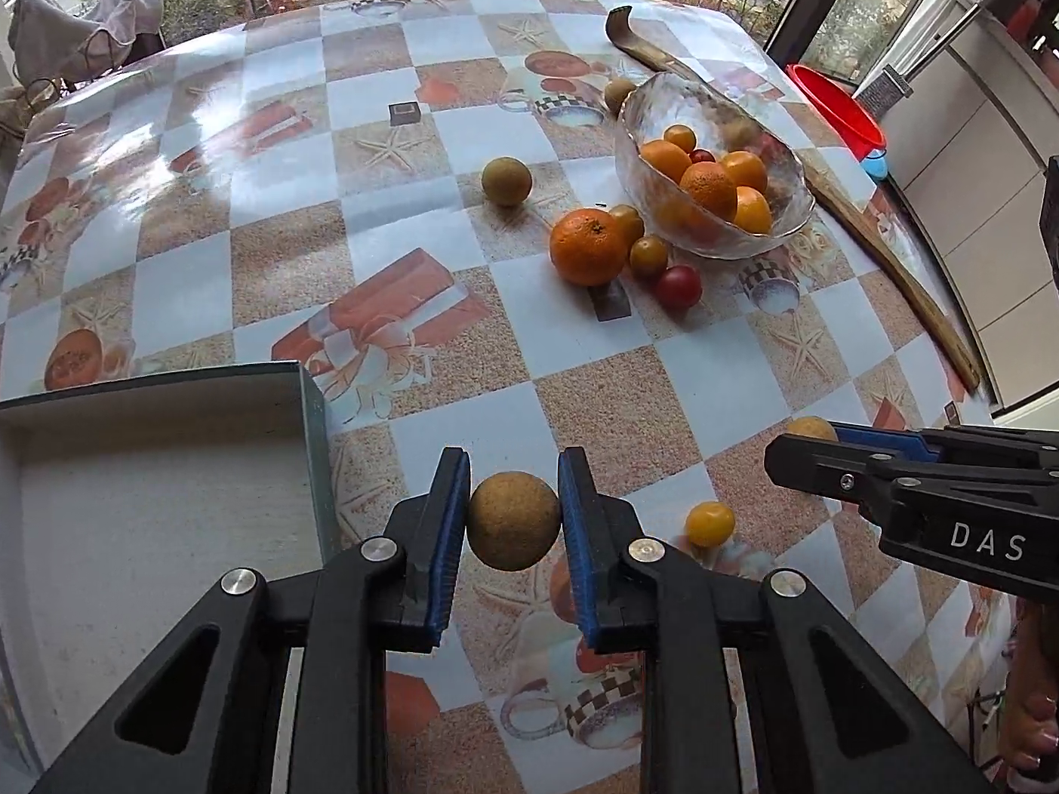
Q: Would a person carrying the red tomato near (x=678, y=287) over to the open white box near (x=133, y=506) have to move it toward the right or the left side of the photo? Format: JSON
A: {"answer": "left"}
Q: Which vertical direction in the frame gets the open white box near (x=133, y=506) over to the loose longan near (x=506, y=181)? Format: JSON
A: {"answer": "up"}
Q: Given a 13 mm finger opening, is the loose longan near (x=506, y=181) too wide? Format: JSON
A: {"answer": true}
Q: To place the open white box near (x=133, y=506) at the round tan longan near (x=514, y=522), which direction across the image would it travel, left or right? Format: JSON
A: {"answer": "right"}
